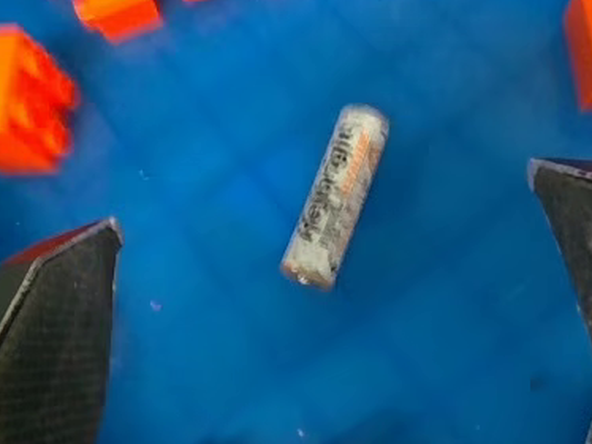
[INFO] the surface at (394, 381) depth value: 160 mm
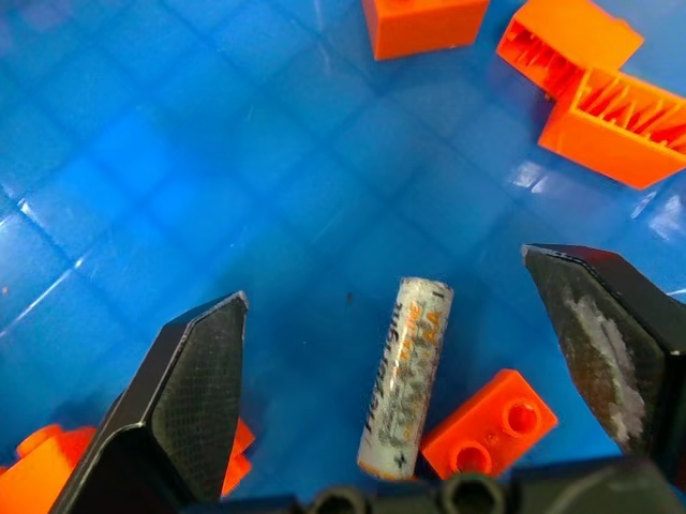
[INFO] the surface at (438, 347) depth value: 111 mm
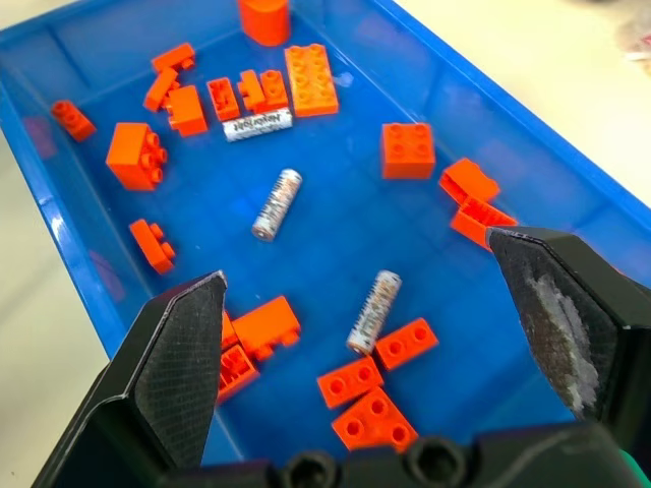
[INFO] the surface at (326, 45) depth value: 303 mm
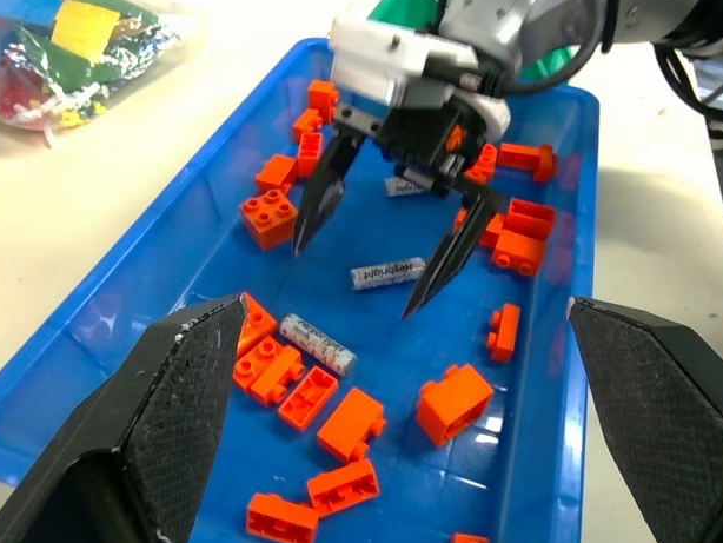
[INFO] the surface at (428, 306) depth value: 282 mm
